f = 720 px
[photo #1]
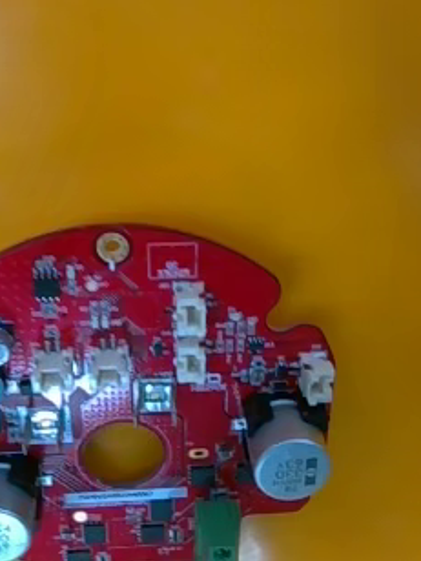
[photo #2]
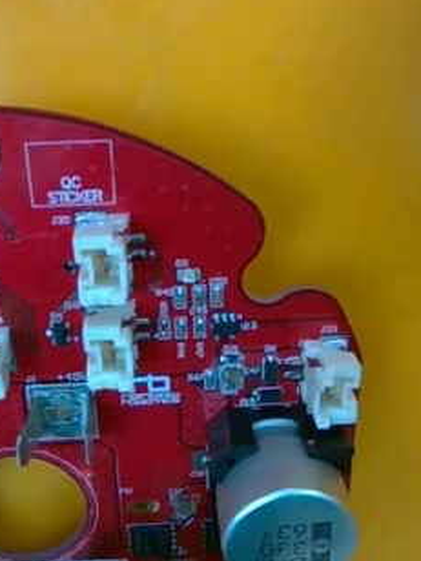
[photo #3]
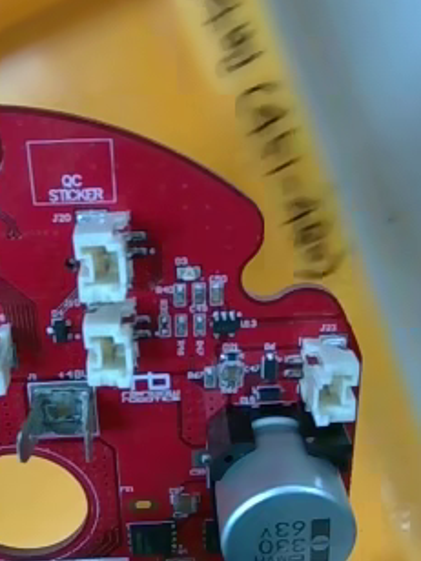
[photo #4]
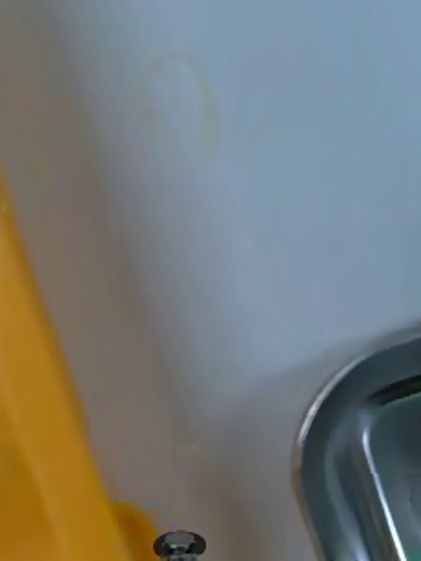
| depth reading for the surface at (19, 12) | 229 mm |
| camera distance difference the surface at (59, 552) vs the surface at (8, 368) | 76 mm |
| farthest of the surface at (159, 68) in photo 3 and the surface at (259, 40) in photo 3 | the surface at (159, 68) in photo 3 |
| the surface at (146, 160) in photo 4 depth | 235 mm |
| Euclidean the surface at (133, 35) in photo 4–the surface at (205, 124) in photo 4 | 36 mm |
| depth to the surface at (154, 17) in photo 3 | 210 mm |
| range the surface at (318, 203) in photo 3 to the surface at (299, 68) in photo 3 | 73 mm |
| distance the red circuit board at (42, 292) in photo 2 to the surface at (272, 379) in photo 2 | 32 mm |
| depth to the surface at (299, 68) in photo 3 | 217 mm |
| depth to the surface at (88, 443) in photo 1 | 157 mm |
